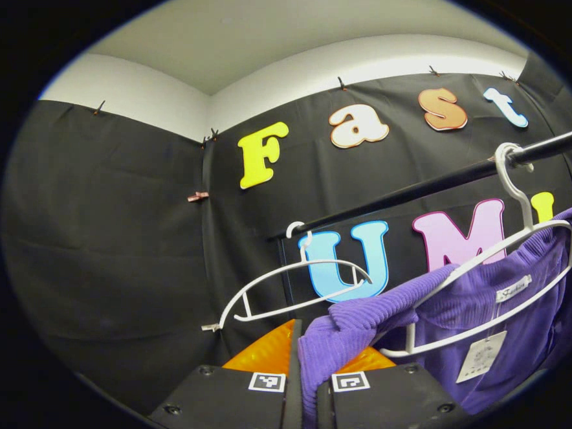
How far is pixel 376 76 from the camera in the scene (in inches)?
30.10

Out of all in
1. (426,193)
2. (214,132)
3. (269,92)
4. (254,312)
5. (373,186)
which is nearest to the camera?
(426,193)

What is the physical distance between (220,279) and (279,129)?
2.876 feet

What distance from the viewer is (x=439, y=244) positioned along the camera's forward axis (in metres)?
0.51

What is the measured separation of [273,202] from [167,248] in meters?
0.55

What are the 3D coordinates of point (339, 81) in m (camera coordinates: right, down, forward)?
(0.263, -0.826, 0.875)

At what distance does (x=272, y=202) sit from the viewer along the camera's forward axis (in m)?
0.86

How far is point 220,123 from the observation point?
1.95 metres

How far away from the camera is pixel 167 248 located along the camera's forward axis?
841 mm

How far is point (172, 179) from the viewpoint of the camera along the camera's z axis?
974 mm

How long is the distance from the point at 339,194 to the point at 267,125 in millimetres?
593

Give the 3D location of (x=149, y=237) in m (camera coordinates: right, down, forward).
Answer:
(-0.617, 0.109, 0.778)

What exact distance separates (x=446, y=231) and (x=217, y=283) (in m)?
1.00

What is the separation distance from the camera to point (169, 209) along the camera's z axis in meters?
0.91

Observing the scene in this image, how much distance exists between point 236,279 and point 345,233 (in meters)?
0.55

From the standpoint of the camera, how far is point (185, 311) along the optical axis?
785mm

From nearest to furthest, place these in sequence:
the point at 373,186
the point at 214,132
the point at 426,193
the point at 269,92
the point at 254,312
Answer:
the point at 426,193, the point at 373,186, the point at 254,312, the point at 214,132, the point at 269,92

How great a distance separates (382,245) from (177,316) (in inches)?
36.10

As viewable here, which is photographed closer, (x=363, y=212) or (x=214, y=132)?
(x=363, y=212)

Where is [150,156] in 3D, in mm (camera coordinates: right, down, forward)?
(-713, -344, 874)

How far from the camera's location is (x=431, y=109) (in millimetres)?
577

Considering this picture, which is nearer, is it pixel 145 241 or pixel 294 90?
pixel 145 241

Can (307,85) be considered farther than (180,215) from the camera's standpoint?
Yes
